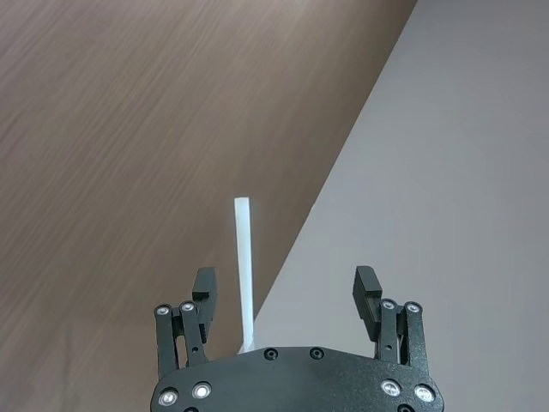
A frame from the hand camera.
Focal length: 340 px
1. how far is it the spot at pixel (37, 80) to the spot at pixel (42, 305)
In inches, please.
It comes to 8.5 in.
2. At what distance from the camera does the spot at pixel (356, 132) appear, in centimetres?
About 73.2 cm.
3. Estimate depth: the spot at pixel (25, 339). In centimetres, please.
Looks like 33.6 cm.
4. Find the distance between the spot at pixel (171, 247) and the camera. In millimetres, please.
It's 450 mm away.
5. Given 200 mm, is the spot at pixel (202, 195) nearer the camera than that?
no
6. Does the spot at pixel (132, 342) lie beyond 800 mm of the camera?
no
